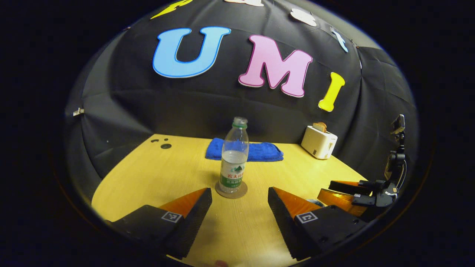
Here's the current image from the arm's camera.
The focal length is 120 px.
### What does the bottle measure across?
5.9 cm or so.

